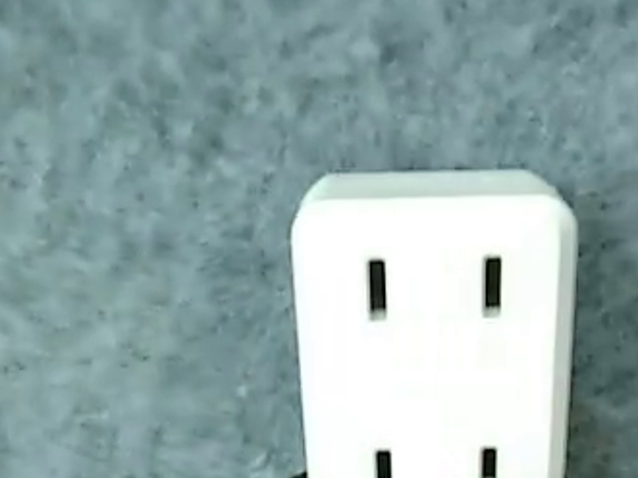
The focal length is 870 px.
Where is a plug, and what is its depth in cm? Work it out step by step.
Pixel: (434, 274)
Opposite edges: (301, 395), (567, 395)
Apparent size = 567 - 301 = 266 px
Physical size: about 3.2 cm
Distance from the camera = focal length * physical size / apparent size = 870 * 3.2 / 266 = 10.5 cm
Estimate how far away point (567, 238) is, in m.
0.10
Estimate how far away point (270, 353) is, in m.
0.14
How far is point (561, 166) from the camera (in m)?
0.13
